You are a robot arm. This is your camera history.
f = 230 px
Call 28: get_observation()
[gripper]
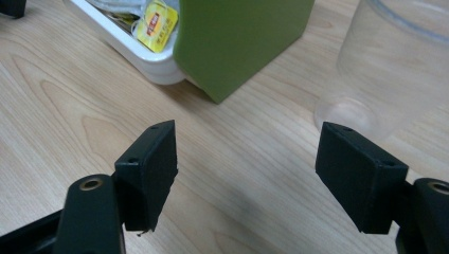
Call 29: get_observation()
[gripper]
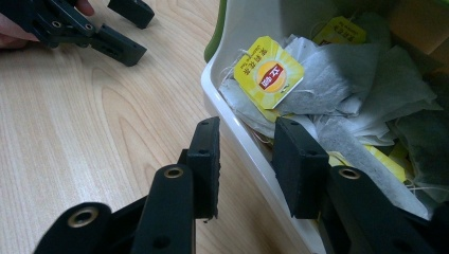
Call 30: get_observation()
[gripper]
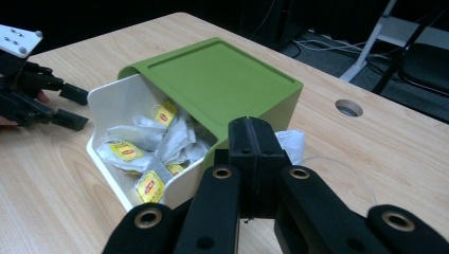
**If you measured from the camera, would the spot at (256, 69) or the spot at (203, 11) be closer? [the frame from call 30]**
spot at (256, 69)

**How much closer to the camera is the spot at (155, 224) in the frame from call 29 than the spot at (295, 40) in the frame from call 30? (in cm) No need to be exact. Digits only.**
201

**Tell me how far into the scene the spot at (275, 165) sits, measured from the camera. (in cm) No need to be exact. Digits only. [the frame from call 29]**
9

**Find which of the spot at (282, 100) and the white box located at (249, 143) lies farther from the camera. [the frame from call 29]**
spot at (282, 100)

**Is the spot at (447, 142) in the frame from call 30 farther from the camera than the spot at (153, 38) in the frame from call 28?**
yes

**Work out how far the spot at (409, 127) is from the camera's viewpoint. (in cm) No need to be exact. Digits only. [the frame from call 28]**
17

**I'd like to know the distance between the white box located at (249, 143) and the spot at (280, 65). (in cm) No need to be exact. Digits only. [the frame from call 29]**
5

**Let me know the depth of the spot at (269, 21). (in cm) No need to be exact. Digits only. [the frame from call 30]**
155

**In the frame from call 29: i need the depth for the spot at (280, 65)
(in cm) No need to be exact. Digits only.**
12

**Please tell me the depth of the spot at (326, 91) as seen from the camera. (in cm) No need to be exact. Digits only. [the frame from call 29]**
12

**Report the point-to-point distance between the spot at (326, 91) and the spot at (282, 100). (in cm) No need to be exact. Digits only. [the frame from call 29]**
2

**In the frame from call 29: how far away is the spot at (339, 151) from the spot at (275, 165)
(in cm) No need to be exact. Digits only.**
4

